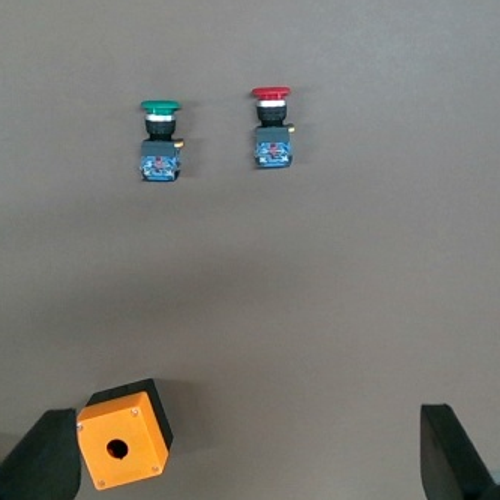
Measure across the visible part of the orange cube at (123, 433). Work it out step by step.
Physical size ≈ 9.7 cm
Edges: (112, 389), (135, 480)
Apparent size = sqrt((135 - 112)^2 + (480 - 389)^2) = 94 px
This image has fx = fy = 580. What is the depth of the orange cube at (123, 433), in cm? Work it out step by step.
Depth = focal length * physical size / apparent size = 580 * 9.7 / 94 = 59.9 cm
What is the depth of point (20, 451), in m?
0.130
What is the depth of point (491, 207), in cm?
60.6
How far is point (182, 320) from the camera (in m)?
0.627
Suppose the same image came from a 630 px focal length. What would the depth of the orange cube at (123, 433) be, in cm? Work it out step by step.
Depth = focal length * physical size / apparent size = 630 * 9.7 / 94 = 65.0 cm
